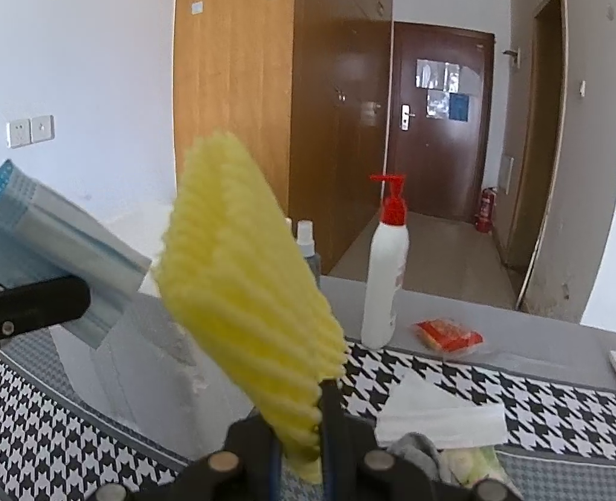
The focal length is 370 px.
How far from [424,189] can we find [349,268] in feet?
5.74

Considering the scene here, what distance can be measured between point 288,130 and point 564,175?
1369mm

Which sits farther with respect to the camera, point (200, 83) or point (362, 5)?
point (362, 5)

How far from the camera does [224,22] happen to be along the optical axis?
4.379ft

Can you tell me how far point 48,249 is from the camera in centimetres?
11.5

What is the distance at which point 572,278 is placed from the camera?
1286mm

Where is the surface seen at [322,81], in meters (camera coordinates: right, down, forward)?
(0.075, -0.830, 1.679)

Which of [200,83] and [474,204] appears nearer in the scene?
[200,83]

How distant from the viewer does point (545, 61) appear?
6.469 ft

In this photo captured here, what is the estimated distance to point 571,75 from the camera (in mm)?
1388

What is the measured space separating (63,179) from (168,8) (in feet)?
2.98

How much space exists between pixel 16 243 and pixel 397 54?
12.852 feet

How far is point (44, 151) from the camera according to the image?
982 millimetres

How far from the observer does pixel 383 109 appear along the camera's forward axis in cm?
339.2

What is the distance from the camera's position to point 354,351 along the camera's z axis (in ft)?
1.38

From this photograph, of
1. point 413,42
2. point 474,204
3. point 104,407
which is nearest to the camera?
point 104,407

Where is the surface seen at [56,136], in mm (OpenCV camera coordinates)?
(-847, -419, 1012)

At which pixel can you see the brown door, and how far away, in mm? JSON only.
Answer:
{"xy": [440, 125], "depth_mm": 3433}
